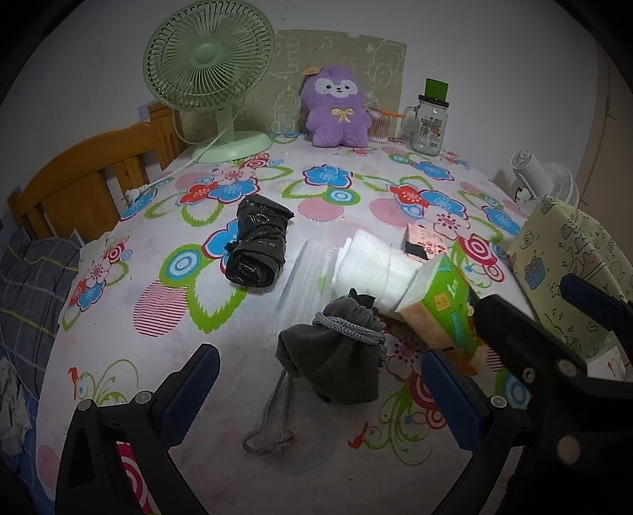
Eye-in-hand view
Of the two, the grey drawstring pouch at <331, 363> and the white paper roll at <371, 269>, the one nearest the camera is the grey drawstring pouch.
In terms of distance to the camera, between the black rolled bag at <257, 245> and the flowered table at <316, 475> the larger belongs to the black rolled bag.
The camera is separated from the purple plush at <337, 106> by forty centimetres.
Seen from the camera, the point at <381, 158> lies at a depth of forty-one centimetres.
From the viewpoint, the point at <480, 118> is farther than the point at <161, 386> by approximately forty-three centimetres.
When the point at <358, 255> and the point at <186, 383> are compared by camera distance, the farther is the point at <358, 255>.
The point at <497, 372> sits fourteen centimetres from the camera.
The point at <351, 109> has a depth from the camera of forty centimetres.
